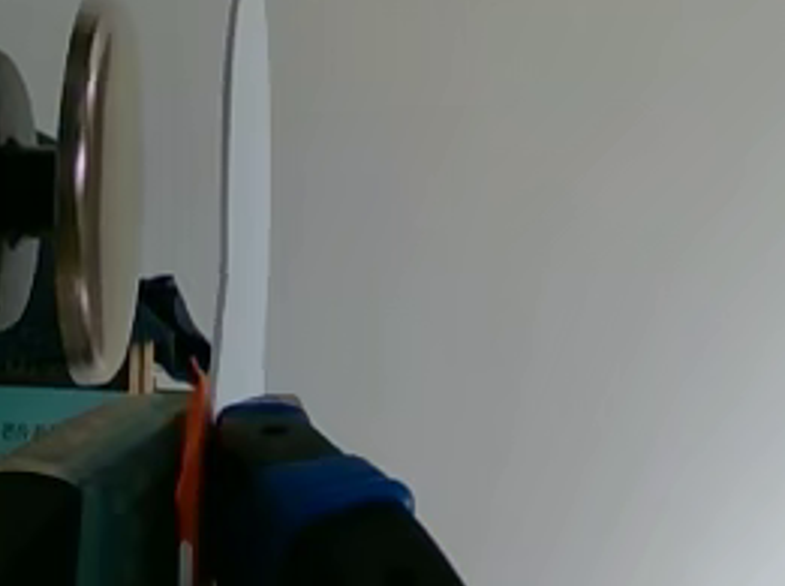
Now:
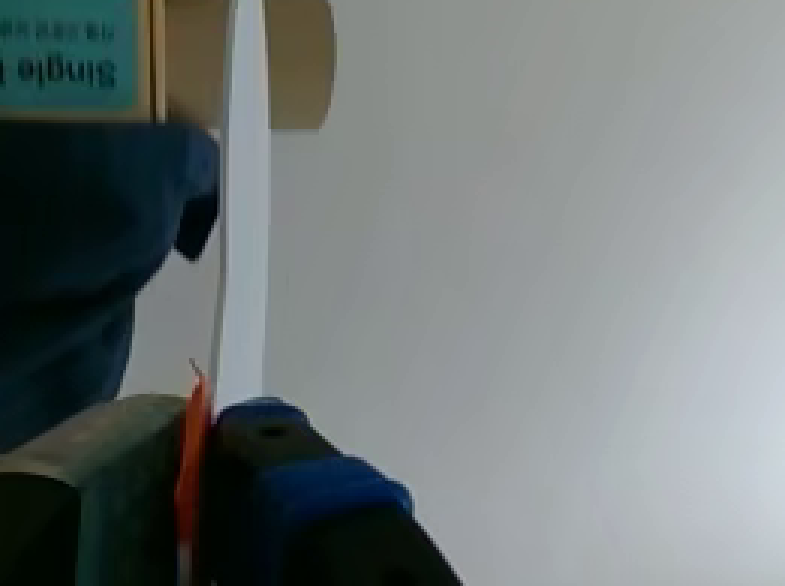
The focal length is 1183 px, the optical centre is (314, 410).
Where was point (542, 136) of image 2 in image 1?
[505, 515]
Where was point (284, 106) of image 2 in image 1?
hidden
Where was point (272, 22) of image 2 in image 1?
hidden
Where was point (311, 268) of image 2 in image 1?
out of view
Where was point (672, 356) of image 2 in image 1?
out of view
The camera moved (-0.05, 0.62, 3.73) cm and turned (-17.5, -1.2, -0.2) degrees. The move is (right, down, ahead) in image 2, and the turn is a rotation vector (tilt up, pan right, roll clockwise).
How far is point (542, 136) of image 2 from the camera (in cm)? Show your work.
Match in image 1: (505, 515)
Lens distortion: small
Without the rotation = (505, 515) rotated by (17.5, 1.2, 0.2) degrees = (535, 150)
Disparity in y = 150 - 136 = 14 px
Pixels from centre = 150 - 410 = -260 px
Depth = (focal length × move down - pixels from centre × move ahead) / disparity = (1183 × 0.62 - (-260) × 3.73) / 14 = (733.46 - (-969.8)) / 14 = 1703.26 / 14 = 121.7 cm
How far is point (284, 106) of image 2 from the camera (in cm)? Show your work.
Match in image 1: hidden, so can't triangulate
Depth ≈ 66.3 cm
